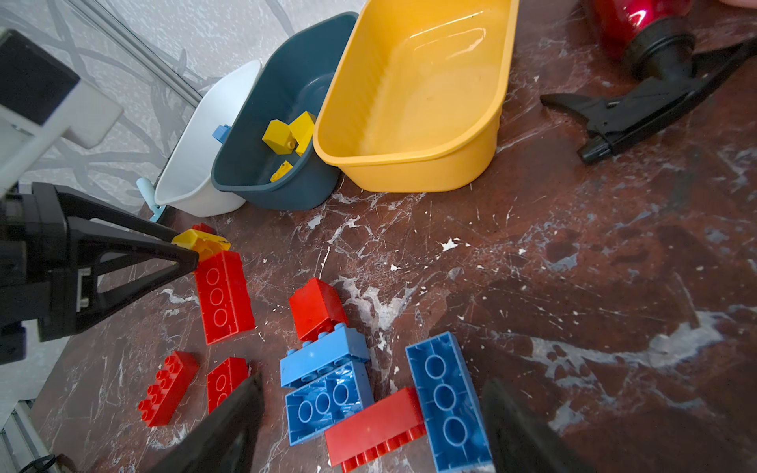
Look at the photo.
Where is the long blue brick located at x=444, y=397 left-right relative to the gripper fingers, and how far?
Right by 0.047 metres

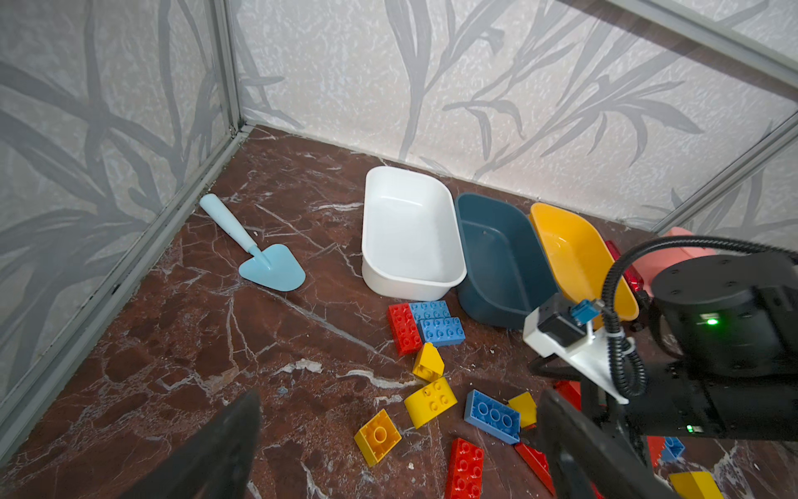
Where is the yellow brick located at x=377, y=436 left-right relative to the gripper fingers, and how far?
Left by 0.018 metres

